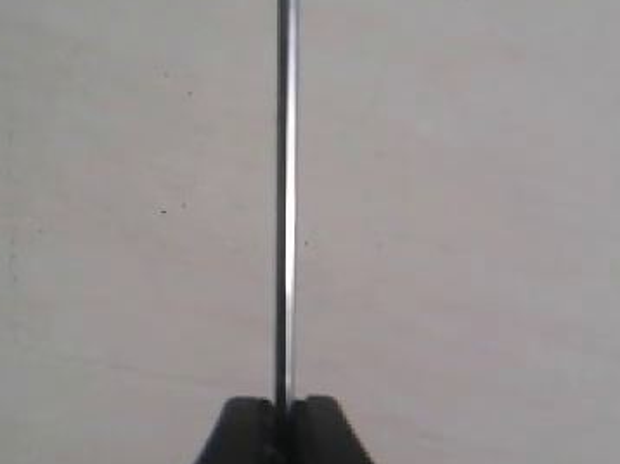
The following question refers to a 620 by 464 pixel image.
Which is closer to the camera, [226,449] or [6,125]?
[226,449]

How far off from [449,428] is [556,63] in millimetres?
107

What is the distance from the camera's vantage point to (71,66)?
0.24 metres

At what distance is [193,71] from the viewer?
9.46 inches

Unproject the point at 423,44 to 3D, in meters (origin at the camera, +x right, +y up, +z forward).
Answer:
(0.031, 0.052, 0.239)

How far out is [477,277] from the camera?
244 millimetres

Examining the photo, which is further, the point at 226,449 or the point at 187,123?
the point at 187,123

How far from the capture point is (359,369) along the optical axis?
0.25m

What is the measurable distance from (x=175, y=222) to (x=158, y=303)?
0.02 metres

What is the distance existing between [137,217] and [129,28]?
54 millimetres

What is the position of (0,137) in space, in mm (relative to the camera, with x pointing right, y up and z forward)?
(-89, 27, 242)

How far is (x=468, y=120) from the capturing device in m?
0.24

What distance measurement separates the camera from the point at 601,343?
0.25m

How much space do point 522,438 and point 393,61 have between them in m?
0.11

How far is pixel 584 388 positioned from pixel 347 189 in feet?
0.29

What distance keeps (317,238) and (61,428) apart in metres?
0.09

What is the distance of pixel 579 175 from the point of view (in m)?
0.24

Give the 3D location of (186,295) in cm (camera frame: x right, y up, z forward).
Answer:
(-3.6, -1.8, 24.5)

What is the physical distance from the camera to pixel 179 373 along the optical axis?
247 millimetres

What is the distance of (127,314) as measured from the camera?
0.25 meters
